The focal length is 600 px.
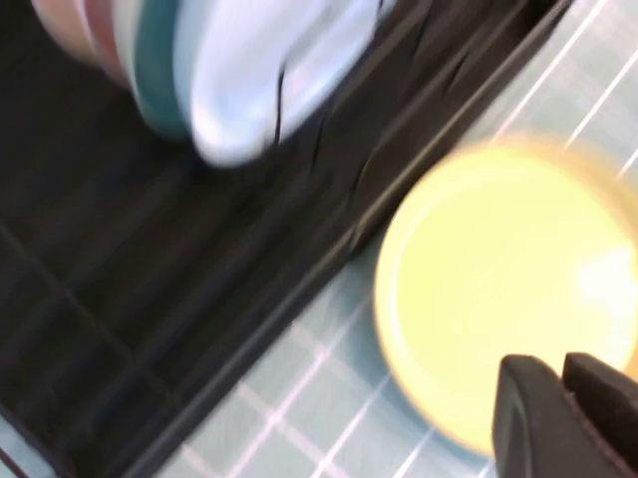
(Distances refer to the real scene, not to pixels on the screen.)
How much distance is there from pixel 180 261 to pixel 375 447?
6.65 inches

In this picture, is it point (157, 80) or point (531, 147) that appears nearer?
point (157, 80)

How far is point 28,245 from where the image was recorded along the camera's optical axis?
383 mm

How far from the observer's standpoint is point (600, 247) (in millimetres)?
403

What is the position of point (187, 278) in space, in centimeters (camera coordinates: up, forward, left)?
(-2.1, 38.2, 8.4)

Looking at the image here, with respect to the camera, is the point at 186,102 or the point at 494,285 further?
the point at 494,285

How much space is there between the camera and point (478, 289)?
395 millimetres

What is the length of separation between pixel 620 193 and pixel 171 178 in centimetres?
29.4

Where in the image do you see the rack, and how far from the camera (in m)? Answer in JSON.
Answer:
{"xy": [151, 300], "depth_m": 0.378}

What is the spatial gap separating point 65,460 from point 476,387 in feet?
0.81

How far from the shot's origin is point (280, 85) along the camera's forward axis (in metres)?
0.31

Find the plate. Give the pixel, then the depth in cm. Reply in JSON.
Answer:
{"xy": [498, 289], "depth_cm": 39.6}

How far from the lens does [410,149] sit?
39.4cm

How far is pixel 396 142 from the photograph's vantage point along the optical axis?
0.40 meters

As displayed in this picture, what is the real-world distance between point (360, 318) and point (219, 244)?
102 millimetres

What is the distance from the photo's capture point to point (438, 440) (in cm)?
38.1

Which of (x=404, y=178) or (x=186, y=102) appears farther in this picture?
(x=404, y=178)

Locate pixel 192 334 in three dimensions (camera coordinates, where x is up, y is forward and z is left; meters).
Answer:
(-0.055, 0.375, 0.079)

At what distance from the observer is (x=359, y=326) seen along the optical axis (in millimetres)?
394
